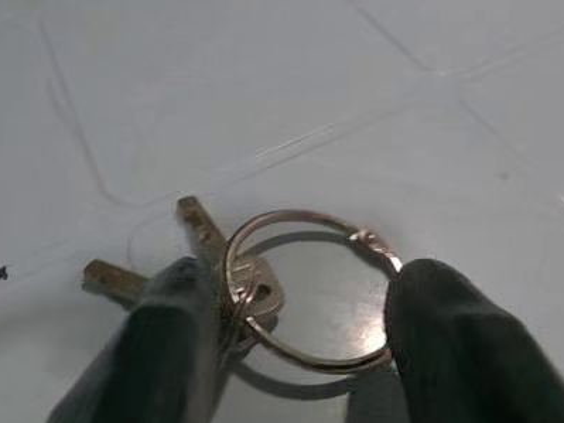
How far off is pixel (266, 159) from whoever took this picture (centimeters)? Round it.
14
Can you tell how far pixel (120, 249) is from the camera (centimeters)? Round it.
12
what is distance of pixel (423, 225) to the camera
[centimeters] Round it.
13
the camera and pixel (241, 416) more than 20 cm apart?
no
